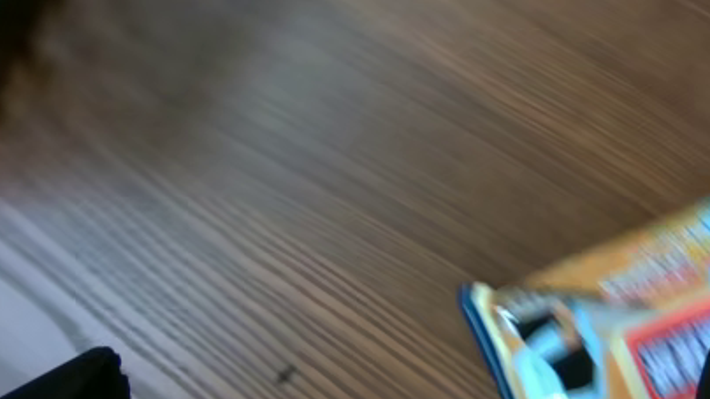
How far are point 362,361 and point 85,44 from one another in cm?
23.8

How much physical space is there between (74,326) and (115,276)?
3.7 cm

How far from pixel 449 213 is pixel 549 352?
0.287 ft

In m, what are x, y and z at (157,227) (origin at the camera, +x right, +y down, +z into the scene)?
(-0.109, 0.015, 0.333)

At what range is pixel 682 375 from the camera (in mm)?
260

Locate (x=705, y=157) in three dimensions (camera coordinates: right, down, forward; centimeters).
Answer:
(18.7, -2.2, 28.4)

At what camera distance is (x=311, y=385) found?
0.322m

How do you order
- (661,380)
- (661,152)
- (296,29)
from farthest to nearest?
(296,29)
(661,152)
(661,380)

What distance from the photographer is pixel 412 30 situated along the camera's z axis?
30.8 centimetres

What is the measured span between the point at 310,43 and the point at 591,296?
199 mm

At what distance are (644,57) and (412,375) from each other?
0.699 ft

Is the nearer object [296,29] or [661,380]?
[661,380]

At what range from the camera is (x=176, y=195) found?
33.1cm

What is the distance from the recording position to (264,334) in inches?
12.81

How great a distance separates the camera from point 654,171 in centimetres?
28.9

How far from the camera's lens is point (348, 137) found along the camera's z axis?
315mm

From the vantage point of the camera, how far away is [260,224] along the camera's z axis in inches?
12.75

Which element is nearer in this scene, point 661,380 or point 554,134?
point 661,380

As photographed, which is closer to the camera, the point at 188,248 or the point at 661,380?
the point at 661,380

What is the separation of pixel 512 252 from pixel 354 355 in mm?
103

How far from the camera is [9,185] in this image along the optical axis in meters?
0.347

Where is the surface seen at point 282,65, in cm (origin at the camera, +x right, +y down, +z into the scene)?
(-3.9, -7.4, 32.0)

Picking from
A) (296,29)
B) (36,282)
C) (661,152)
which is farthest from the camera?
(36,282)
